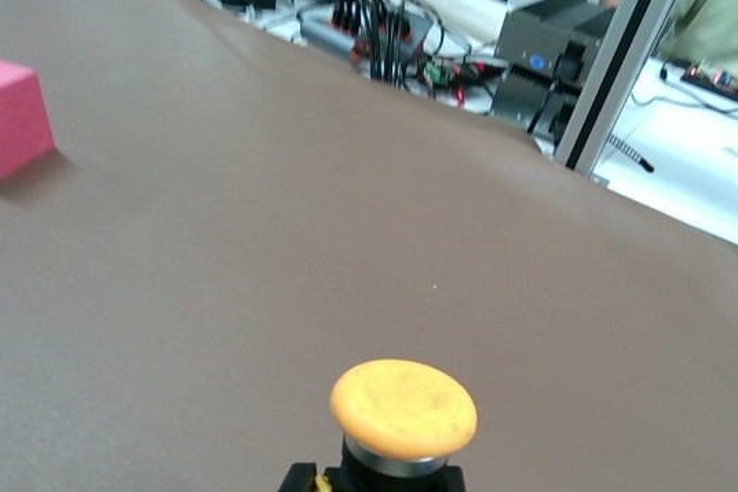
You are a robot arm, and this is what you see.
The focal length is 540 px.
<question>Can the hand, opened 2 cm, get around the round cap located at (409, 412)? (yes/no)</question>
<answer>No.</answer>
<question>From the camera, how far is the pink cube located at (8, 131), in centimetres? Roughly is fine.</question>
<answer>37 cm.</answer>
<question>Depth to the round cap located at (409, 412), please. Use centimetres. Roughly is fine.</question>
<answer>13 cm.</answer>
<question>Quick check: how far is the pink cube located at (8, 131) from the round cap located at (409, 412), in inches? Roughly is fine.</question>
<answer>16 in.</answer>
